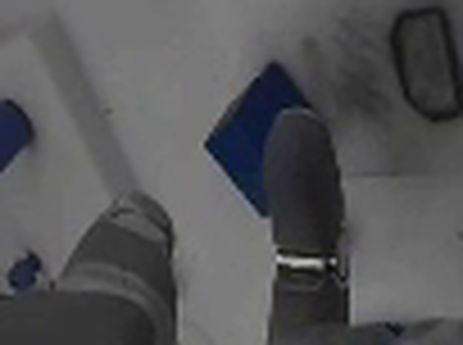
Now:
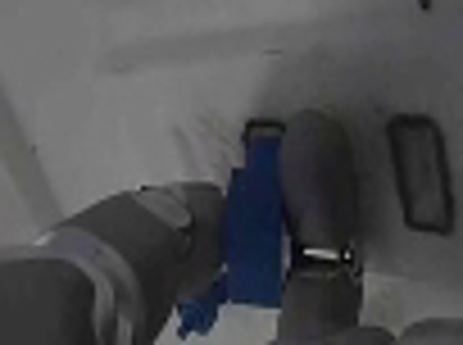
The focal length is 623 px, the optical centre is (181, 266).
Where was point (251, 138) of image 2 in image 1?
[402, 34]
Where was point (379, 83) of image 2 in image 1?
out of view
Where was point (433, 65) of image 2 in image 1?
out of view
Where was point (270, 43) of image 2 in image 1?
out of view
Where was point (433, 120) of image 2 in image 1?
out of view
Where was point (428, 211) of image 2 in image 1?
out of view
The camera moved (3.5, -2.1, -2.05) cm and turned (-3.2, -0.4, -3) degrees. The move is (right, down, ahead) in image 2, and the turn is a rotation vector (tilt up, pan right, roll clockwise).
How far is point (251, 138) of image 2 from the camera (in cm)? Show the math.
Same point in image 1: (402, 34)
Lens distortion: too large to triangulate
Depth by eye ~ 14.6 cm
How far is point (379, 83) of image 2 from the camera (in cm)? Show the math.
Same point in image 1: out of view, so can't triangulate
Depth by eye ~ 11.6 cm
